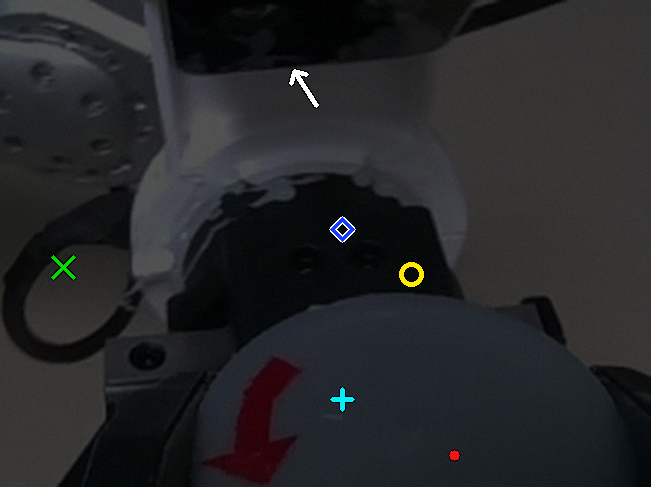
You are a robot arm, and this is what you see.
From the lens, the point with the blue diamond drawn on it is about 17.0 cm away.
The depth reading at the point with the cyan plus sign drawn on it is 10.8 cm.
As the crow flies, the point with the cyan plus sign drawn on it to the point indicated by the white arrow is 8.2 cm.
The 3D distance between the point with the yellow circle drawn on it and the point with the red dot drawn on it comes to 6.1 cm.
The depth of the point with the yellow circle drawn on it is 16.1 cm.
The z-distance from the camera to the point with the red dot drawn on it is 10.3 cm.
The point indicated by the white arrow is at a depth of 17.4 cm.
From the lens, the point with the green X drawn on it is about 40.5 cm away.
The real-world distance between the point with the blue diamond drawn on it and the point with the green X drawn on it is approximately 26.2 cm.
